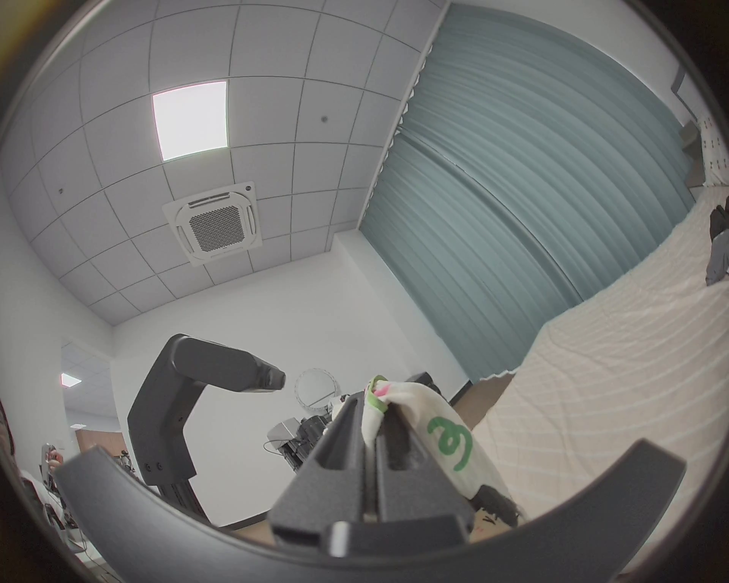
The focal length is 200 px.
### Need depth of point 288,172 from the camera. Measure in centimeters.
178.2

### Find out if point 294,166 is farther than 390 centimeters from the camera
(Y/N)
N

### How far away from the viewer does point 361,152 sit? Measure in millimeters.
2022

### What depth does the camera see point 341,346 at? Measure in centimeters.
249.4

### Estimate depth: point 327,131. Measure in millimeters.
1606

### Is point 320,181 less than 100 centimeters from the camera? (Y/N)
N

